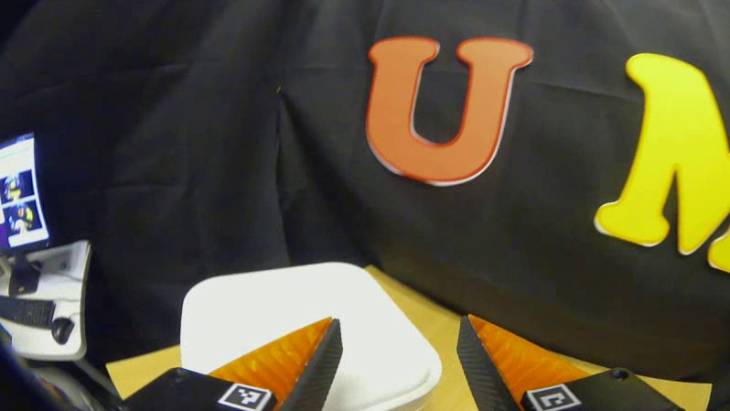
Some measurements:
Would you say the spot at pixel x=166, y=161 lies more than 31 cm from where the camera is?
Yes.

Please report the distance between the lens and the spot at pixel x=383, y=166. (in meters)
0.544 m.

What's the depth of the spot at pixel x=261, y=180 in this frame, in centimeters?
75.7 cm.

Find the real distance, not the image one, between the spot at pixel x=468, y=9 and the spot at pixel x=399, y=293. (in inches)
27.5 in.

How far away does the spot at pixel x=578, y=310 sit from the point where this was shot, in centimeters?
33.9 cm.

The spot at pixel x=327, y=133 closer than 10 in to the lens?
No.

